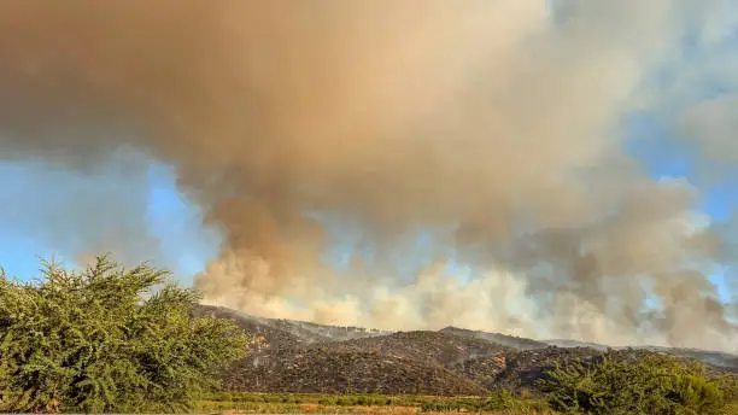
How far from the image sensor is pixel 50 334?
18203 mm

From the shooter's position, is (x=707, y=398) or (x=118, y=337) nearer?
(x=118, y=337)

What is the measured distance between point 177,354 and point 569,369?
17.7m

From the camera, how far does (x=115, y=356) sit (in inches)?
718

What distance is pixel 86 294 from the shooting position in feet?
67.0

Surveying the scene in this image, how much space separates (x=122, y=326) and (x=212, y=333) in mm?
3772

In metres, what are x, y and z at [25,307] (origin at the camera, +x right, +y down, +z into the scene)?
(-11.48, 3.33, 18.25)

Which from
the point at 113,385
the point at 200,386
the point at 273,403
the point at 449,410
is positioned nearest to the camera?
the point at 113,385

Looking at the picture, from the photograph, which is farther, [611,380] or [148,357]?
[611,380]

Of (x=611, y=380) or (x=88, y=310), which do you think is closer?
(x=88, y=310)

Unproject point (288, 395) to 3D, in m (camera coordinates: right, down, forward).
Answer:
(-10.82, 25.29, 73.56)

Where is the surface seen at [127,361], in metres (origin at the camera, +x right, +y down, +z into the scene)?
(-8.20, 5.21, 18.50)

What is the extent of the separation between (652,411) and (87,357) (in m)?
22.2

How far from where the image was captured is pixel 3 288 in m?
19.4

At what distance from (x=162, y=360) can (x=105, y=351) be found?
1866 mm

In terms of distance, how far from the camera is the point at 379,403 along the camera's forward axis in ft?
205

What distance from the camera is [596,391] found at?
23.8m

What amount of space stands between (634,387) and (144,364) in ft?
65.1

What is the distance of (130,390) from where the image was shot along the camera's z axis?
61.5 feet

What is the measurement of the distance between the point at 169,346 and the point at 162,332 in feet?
2.75

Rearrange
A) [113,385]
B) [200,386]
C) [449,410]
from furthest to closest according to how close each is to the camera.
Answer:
1. [449,410]
2. [200,386]
3. [113,385]

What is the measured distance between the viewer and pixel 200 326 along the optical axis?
71.8 ft

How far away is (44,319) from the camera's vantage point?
1803 centimetres
